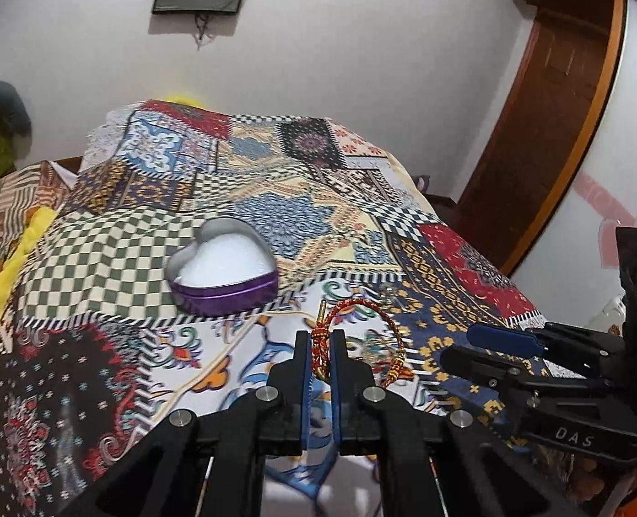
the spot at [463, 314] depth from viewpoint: 0.24 metres
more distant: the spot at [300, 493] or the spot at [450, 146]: the spot at [450, 146]
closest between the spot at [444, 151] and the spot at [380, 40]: the spot at [380, 40]
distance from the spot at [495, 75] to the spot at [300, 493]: 2.38 metres
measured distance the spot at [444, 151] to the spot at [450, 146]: 0.08 metres
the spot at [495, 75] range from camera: 1.43 metres
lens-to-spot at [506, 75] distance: 1.44 metres
